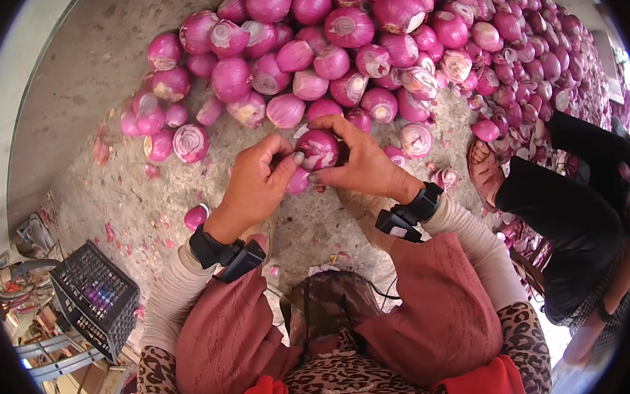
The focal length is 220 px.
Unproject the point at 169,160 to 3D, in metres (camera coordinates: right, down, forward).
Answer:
(-0.367, -0.086, 0.469)

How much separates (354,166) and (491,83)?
484 mm

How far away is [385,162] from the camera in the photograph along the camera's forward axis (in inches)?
10.24

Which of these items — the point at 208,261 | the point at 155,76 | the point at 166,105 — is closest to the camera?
the point at 208,261

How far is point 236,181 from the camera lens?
23.6cm

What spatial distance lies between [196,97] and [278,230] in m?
0.382

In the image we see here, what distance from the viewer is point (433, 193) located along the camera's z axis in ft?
0.864

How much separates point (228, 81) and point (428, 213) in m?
0.364

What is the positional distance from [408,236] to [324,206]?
260mm

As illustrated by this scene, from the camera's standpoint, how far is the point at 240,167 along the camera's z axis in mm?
233

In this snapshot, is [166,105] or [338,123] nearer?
[338,123]

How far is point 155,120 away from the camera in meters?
0.357

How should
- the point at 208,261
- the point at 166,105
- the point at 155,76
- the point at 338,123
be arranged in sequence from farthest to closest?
the point at 166,105 > the point at 155,76 > the point at 338,123 > the point at 208,261

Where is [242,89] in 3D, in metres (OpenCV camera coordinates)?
(-0.125, -0.180, 0.332)

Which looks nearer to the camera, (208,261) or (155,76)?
(208,261)

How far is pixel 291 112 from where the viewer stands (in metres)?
0.414

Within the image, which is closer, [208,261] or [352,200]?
[208,261]

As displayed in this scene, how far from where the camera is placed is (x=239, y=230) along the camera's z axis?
0.792 ft

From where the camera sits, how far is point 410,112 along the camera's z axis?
1.330ft

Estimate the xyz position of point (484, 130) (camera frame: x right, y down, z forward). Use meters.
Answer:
(0.446, -0.166, 0.439)

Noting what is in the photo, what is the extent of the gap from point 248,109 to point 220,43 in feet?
0.489

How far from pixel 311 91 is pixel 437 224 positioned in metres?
0.308

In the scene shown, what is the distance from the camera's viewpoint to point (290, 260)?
22.60 inches
